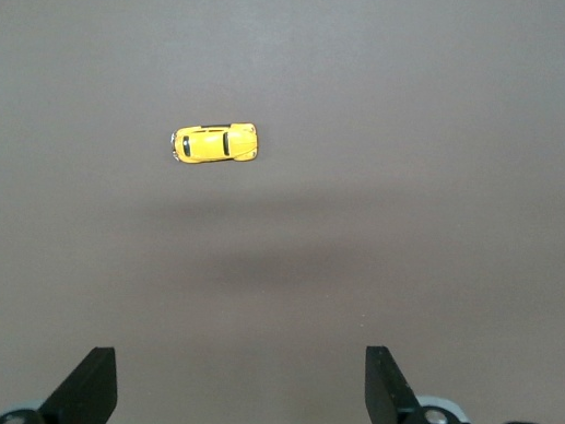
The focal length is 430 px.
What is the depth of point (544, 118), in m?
0.554
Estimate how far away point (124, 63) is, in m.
0.539
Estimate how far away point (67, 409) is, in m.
0.115
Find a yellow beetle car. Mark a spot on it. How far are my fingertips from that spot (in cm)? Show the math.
Where the fingertips would meet: pixel (242, 353), depth ≈ 16.4 cm
Yellow beetle car: pixel (198, 144), depth ≈ 53.1 cm
Forward = object depth - fingertip depth = 53.1 - 16.4 = 36.7 cm
Right of the fingertips ≈ -7.8 cm
Down from the fingertips ≈ -12.4 cm
Total distance = √(forward² + right² + down²) = √(36.7² + (-7.8)² + (-12.4)²) = 39.5 cm
